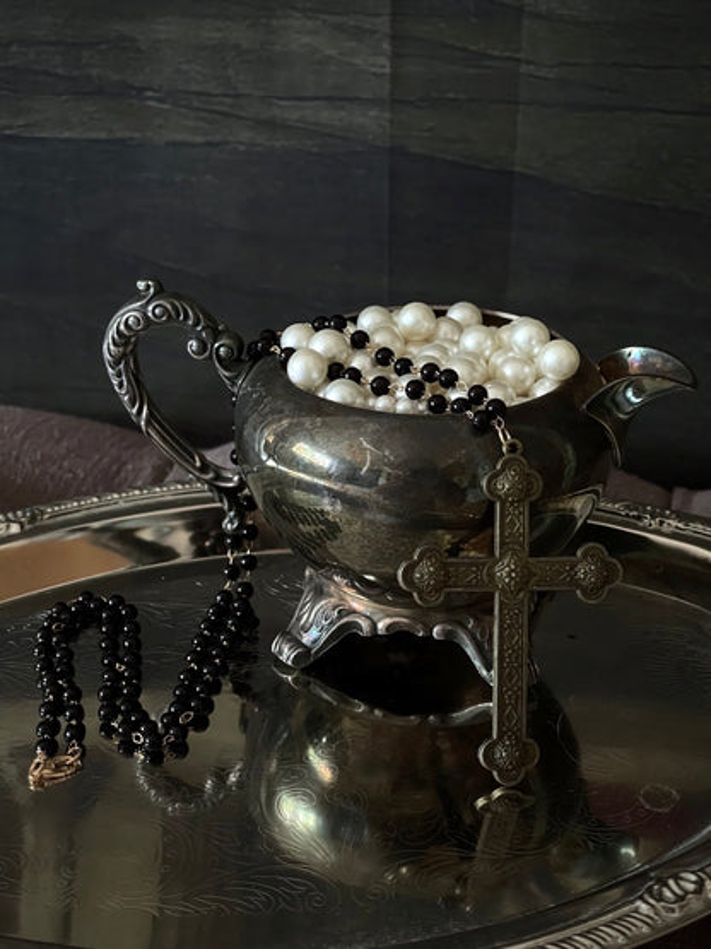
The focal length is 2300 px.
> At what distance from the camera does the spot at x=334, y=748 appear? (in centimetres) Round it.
64
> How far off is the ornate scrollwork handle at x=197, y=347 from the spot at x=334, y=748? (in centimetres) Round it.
13
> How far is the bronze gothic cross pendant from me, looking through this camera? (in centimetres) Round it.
62
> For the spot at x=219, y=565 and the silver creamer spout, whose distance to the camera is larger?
spot at x=219, y=565
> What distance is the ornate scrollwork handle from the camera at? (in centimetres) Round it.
68
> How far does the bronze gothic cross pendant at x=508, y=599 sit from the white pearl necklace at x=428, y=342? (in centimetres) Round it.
9
